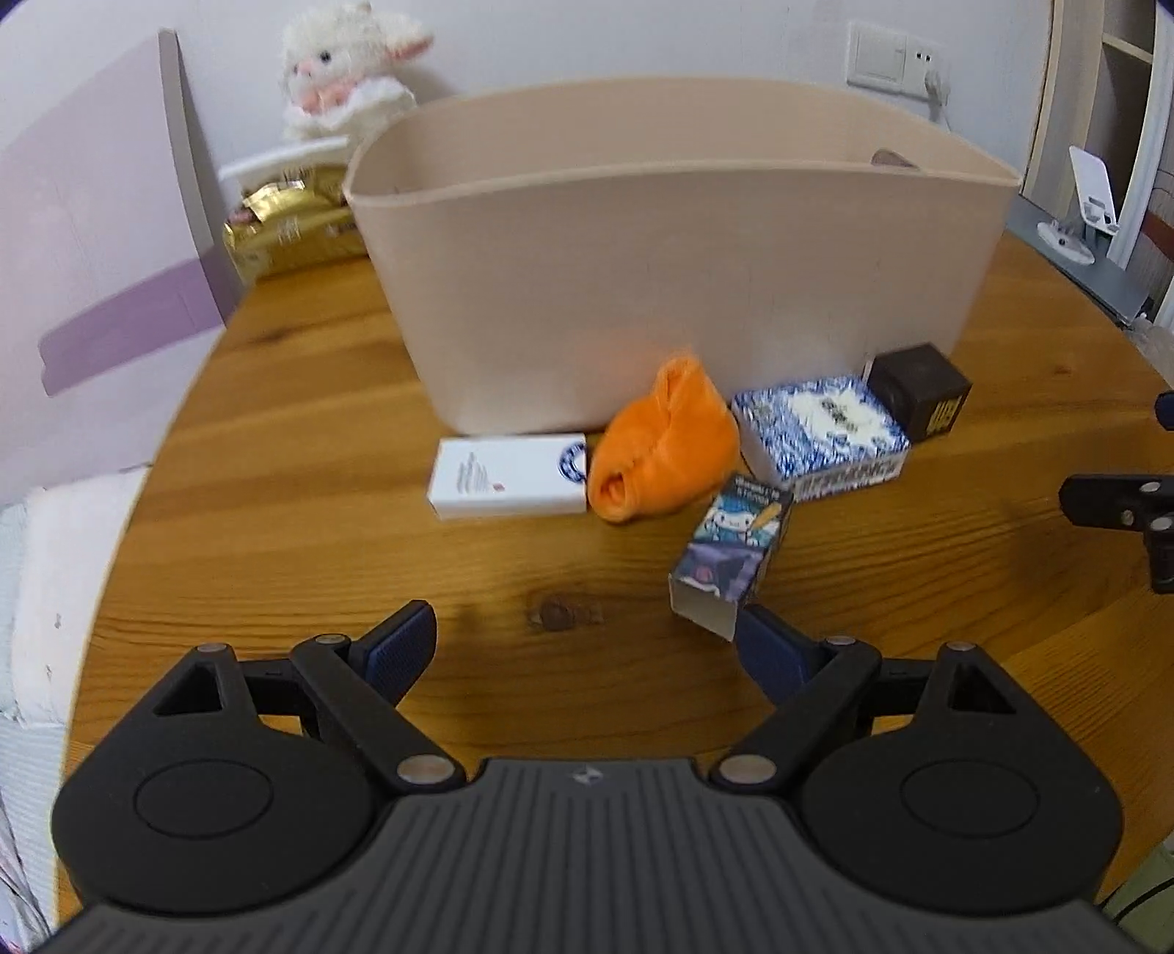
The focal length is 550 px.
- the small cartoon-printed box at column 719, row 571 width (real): 0.025 metres
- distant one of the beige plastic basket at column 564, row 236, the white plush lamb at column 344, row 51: the white plush lamb
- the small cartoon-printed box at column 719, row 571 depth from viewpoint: 0.159 metres
